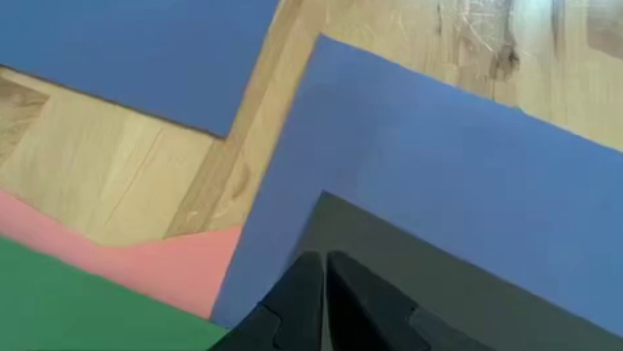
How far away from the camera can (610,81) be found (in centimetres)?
26.8

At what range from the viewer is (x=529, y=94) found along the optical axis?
0.25 m

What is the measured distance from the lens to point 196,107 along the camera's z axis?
0.625 feet

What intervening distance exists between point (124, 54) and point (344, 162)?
0.11 meters

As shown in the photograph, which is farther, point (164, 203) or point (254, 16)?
point (254, 16)

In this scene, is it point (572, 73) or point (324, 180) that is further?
point (572, 73)

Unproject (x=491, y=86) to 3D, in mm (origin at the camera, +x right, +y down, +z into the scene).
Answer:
(96, -47, 242)

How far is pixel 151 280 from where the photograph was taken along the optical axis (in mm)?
155

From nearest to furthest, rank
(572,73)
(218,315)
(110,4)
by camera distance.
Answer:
(218,315), (110,4), (572,73)

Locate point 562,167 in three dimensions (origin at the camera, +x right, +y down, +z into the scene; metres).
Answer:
(0.128, -0.004, 0.230)

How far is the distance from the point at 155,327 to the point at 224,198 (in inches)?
2.26

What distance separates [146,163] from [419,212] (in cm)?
12.2

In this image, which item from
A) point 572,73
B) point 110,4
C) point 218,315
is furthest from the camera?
point 572,73

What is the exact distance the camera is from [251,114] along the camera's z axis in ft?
0.65

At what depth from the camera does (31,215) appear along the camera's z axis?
0.501ft

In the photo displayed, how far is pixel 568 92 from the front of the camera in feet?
0.84

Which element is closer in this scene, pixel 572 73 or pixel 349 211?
pixel 349 211

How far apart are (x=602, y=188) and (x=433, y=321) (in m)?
0.21

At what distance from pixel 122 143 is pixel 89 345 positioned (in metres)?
0.08

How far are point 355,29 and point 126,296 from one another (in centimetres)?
17.4

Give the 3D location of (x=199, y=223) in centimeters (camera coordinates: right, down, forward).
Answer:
(-4.6, 1.9, 16.9)

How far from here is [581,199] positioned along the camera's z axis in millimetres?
225

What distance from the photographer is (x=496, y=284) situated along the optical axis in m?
0.19
